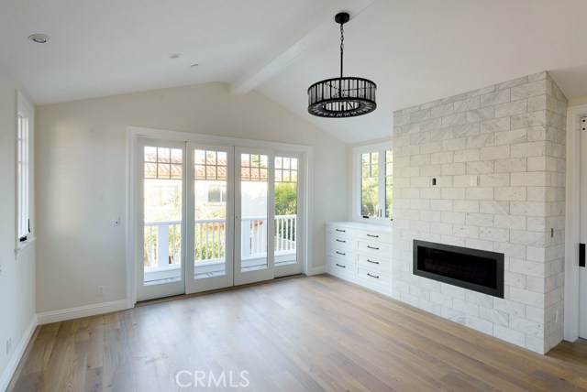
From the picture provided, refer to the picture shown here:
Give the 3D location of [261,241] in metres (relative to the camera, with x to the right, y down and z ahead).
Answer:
(-0.52, 0.75, 5.14)

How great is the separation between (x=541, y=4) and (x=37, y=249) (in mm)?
5252

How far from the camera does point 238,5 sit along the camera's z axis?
2.36 m

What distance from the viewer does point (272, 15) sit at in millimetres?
2695

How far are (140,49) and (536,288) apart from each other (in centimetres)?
419

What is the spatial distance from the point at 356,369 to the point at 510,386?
116 cm

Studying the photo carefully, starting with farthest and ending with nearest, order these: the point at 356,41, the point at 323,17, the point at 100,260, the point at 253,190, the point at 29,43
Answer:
the point at 253,190 → the point at 100,260 → the point at 356,41 → the point at 323,17 → the point at 29,43

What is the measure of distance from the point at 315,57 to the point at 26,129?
10.5 ft

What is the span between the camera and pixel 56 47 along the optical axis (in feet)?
7.29

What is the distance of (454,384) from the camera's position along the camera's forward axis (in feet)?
7.89

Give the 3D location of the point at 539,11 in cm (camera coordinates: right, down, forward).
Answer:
(187, -140, 236)

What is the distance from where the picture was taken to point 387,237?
4488 millimetres

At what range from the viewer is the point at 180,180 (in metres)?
4.38

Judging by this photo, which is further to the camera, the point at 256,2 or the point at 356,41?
the point at 356,41

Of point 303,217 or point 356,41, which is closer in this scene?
point 356,41

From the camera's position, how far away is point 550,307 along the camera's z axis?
9.71 ft

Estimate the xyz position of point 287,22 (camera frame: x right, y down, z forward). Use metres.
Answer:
(-0.06, -1.62, 2.88)

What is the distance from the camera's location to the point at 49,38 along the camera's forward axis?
6.76 feet

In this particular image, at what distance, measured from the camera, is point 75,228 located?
3645mm

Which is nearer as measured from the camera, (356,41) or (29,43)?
(29,43)

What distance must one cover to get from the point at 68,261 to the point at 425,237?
14.1 feet

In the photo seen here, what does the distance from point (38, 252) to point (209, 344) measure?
2.24 meters

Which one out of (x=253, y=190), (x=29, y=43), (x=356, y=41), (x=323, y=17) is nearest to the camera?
(x=29, y=43)
